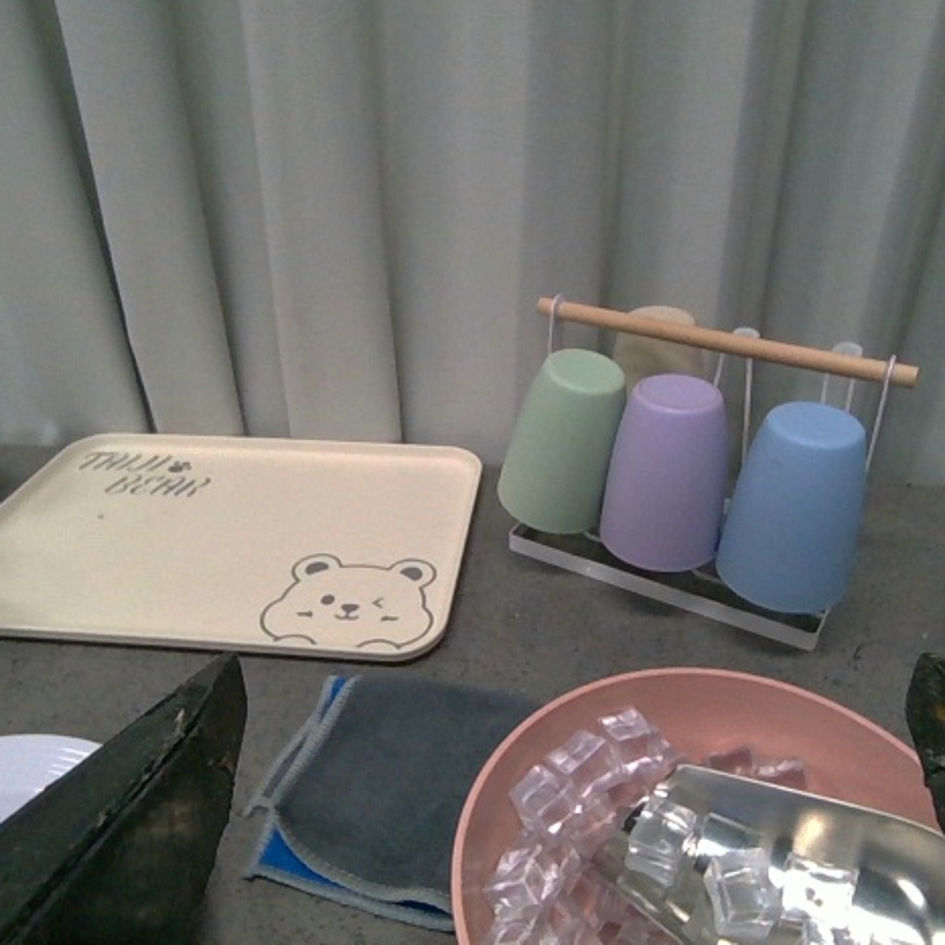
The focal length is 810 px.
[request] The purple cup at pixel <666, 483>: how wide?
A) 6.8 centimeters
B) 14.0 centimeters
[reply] A)
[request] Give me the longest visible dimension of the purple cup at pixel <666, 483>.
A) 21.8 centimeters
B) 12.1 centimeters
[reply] B)
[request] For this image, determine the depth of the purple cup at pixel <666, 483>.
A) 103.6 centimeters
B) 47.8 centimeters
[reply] B)
